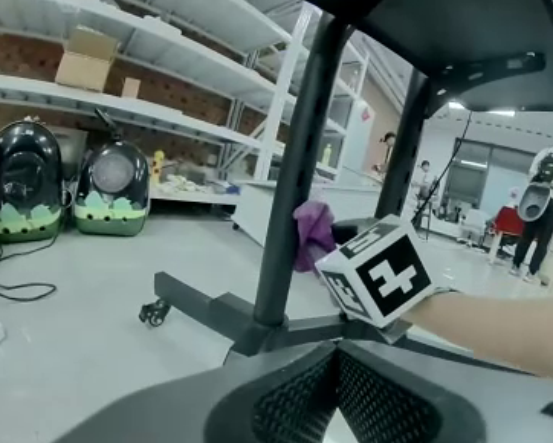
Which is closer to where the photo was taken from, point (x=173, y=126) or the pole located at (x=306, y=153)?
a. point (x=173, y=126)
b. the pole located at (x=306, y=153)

b. the pole located at (x=306, y=153)

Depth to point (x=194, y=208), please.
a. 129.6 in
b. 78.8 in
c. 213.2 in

b. 78.8 in

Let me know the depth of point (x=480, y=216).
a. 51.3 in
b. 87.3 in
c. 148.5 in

c. 148.5 in

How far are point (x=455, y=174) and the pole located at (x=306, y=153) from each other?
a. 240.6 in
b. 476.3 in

a. 240.6 in

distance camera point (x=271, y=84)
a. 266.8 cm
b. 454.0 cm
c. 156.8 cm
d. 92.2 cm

c. 156.8 cm

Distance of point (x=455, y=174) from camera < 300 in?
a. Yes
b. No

a. Yes

